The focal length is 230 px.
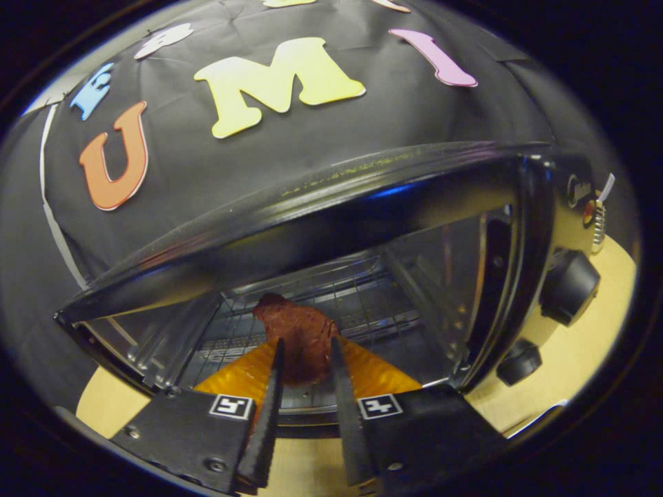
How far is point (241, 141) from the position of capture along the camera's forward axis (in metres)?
0.38

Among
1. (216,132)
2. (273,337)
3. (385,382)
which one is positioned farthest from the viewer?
(216,132)

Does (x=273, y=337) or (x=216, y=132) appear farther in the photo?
(x=216, y=132)

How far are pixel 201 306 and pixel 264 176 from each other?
0.31 meters

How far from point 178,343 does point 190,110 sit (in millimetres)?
525

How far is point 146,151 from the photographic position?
0.34 meters

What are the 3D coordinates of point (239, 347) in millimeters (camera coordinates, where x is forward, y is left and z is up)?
(218, 104, -132)

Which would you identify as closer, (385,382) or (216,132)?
(385,382)

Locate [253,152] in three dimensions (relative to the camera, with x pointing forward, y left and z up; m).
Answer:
(0.395, 0.155, 0.227)

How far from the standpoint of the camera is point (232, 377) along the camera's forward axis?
79mm

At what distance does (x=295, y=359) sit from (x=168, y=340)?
0.16 m

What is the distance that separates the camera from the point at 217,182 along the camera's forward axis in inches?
16.29

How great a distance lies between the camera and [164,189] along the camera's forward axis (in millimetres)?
393

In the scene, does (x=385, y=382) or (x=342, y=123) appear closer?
(x=385, y=382)

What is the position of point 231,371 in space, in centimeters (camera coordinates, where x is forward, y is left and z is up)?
(8.5, 4.7, -6.9)

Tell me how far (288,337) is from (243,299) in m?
0.20

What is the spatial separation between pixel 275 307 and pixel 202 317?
0.544ft

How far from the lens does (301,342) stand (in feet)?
0.42

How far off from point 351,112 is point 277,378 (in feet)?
1.58

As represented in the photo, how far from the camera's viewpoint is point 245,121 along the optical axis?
363 mm

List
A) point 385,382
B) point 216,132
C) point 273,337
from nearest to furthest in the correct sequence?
point 385,382 → point 273,337 → point 216,132

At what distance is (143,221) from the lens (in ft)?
1.32

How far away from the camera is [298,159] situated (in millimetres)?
407
